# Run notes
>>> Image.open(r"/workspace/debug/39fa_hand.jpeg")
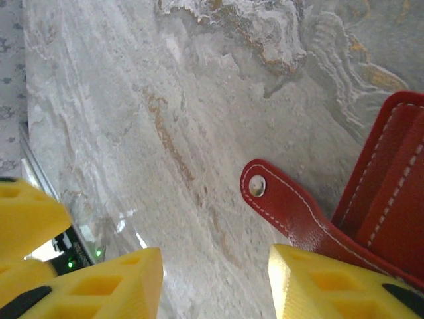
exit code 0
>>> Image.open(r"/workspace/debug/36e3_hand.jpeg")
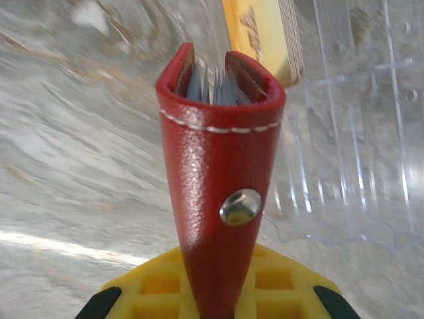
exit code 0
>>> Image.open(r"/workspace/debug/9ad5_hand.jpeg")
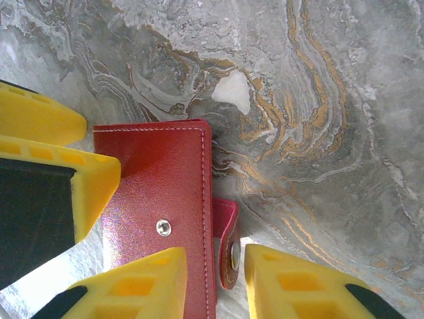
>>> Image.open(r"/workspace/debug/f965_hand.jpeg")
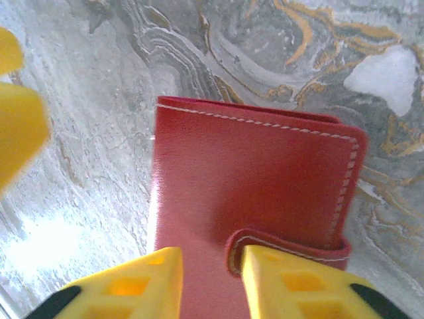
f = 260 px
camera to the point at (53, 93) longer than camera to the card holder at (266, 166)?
yes
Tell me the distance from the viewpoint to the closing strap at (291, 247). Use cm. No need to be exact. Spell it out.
eight centimetres
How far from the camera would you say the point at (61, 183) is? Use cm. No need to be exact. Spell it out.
seventeen centimetres
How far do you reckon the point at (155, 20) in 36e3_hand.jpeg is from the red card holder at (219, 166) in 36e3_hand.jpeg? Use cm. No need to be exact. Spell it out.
seventeen centimetres
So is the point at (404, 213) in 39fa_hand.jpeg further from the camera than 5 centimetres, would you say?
yes
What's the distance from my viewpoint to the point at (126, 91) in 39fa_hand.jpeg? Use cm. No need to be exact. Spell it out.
nineteen centimetres
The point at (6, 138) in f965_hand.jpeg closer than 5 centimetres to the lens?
no
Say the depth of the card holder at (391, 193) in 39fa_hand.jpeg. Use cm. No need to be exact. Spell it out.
seven centimetres
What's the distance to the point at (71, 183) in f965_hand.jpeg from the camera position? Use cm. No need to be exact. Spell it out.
sixteen centimetres
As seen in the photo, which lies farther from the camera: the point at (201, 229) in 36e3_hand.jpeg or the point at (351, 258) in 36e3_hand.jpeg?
the point at (351, 258) in 36e3_hand.jpeg
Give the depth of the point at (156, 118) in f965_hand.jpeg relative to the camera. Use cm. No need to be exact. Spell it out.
ten centimetres
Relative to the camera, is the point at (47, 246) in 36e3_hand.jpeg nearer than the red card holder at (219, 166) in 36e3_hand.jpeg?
no
